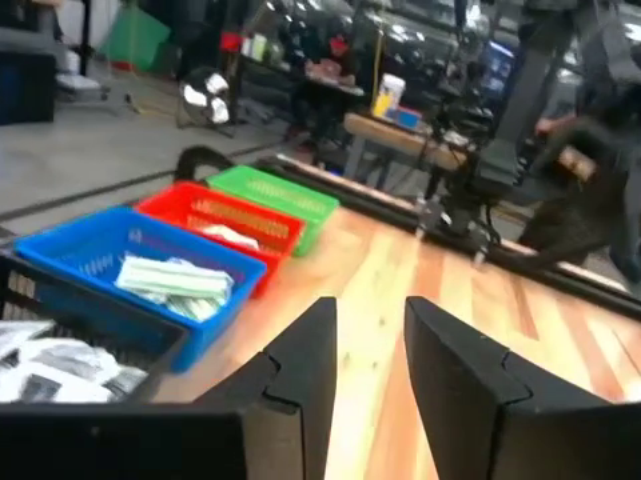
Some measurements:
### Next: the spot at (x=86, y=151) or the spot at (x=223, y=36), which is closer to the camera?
the spot at (x=86, y=151)

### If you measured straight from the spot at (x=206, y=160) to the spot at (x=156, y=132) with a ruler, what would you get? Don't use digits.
three hundred fifty-five centimetres

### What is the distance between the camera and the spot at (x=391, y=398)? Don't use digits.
thirty-six centimetres

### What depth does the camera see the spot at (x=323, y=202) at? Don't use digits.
sixty-two centimetres

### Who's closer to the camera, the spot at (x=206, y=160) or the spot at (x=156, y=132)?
the spot at (x=206, y=160)

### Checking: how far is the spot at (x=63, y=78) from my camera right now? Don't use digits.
three hundred seventy-four centimetres

